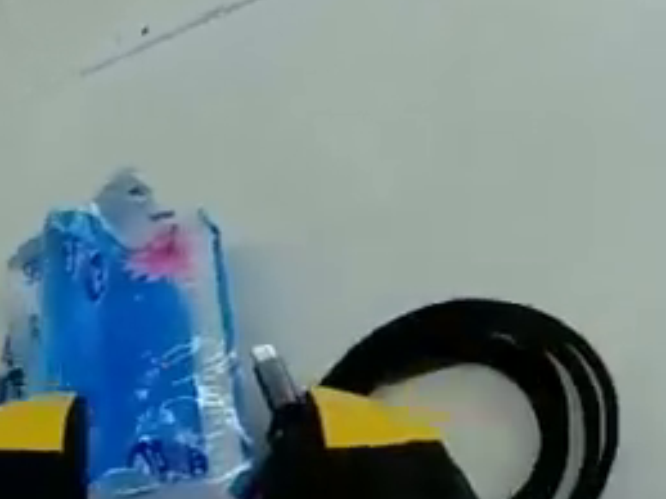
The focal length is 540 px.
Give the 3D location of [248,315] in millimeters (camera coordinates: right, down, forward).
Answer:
(-35, 28, 227)

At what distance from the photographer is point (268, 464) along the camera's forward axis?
179 millimetres

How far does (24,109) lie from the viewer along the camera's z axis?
1.451 feet

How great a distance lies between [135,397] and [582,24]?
10.66 inches

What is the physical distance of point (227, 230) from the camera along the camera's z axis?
259mm

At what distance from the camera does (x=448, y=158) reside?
23.6 centimetres

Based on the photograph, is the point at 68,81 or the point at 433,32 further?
the point at 68,81

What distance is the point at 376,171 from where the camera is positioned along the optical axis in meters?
0.247

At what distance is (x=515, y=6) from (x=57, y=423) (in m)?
0.295

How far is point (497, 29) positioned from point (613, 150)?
0.104 m

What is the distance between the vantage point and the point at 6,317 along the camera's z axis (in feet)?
0.911

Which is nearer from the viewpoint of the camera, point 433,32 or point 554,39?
point 554,39

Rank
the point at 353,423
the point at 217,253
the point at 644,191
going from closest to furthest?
the point at 353,423 → the point at 644,191 → the point at 217,253

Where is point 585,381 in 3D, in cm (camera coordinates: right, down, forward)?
(8.3, 4.4, 16.0)

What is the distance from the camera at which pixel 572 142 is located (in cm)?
21.5

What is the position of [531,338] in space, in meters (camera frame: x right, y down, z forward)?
(0.067, 0.031, 0.173)

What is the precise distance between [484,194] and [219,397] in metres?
0.129

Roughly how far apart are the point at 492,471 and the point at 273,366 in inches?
3.51

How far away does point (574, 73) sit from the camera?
0.767 feet

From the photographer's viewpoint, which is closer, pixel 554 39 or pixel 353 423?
pixel 353 423

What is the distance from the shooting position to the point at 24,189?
355 millimetres

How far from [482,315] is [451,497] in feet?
0.357

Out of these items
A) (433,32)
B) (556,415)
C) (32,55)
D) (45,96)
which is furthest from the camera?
(32,55)
